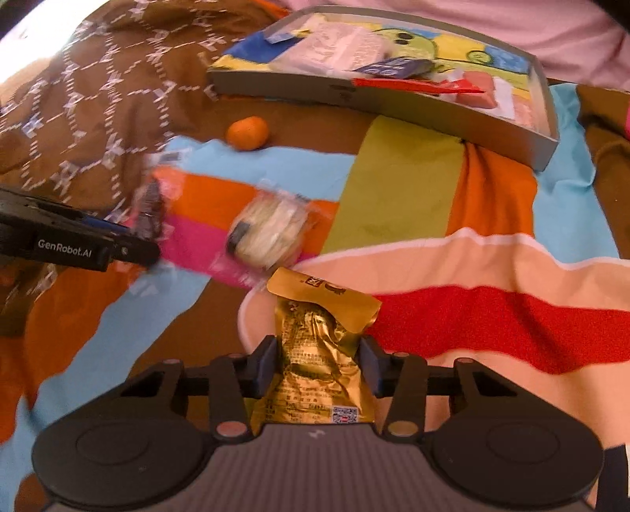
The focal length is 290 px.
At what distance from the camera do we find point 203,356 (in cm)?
15.9

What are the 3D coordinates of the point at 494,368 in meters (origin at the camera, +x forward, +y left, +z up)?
(0.126, -0.092, -0.049)

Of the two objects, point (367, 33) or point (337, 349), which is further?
point (367, 33)

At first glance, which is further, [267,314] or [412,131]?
[412,131]

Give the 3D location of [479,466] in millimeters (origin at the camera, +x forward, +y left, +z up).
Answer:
(40, -30, -36)

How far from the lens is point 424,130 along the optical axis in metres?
0.209

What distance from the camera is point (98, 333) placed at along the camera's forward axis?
168mm

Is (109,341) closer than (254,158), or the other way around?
(109,341)

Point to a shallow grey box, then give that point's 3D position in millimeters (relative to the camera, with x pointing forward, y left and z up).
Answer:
[393,100], at (200, -61, 139)

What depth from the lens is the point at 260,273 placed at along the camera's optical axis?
0.192m

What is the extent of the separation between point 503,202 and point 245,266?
0.610 ft

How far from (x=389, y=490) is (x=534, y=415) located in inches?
1.64

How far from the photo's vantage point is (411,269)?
0.182 meters

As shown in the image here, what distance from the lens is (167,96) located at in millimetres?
253

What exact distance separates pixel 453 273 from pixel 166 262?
20.8 centimetres

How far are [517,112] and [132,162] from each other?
368mm

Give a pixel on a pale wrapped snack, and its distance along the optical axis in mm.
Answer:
(267,232), 188 mm

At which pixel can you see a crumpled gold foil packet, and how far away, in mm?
(321,354), 132 mm

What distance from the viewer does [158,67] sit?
0.244 m

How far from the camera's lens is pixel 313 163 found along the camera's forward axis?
21.5cm
